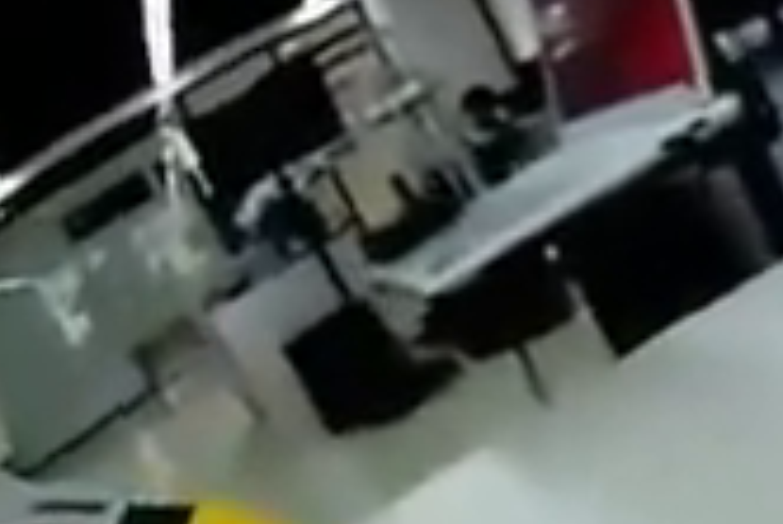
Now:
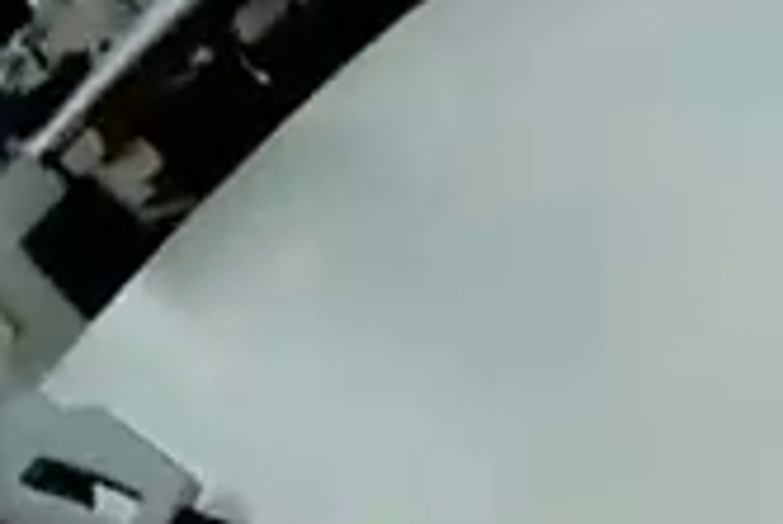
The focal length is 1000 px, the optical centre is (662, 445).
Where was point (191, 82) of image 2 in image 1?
hidden
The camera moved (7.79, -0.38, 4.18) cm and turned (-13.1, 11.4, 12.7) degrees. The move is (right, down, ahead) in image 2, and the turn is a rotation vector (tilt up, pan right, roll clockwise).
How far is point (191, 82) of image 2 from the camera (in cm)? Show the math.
In image 1: hidden, so can't triangulate
Depth ≈ 271.1 cm
